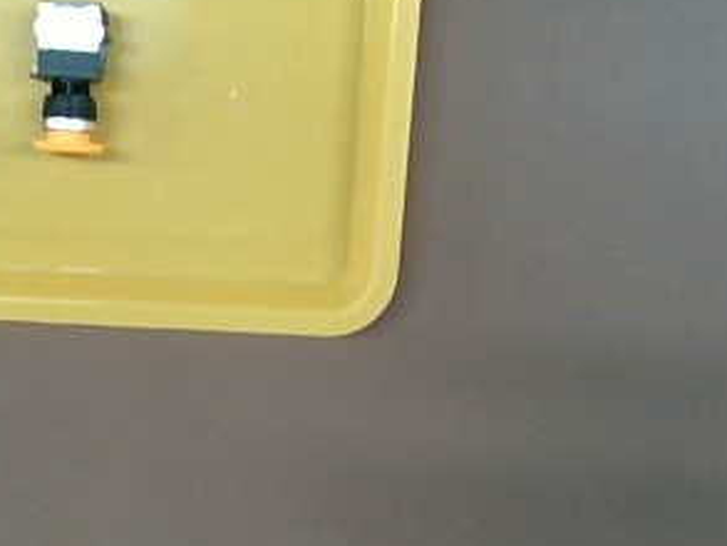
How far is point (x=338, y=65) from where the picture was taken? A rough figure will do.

54 cm

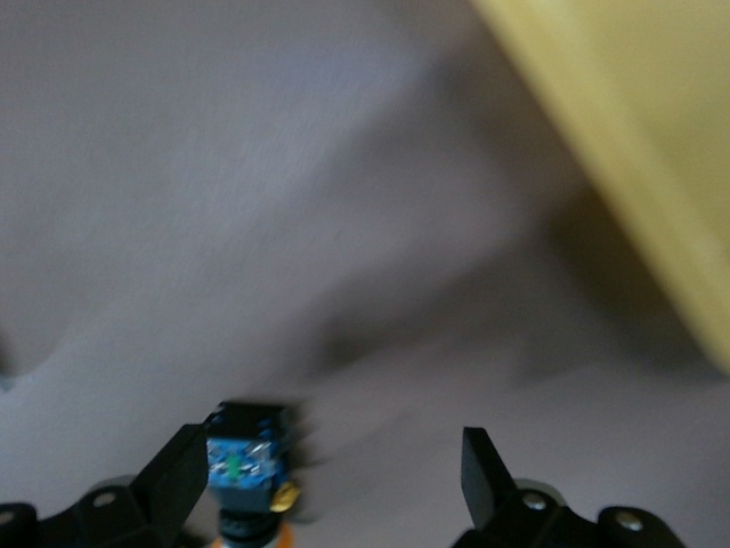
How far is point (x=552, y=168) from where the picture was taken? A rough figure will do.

16 cm

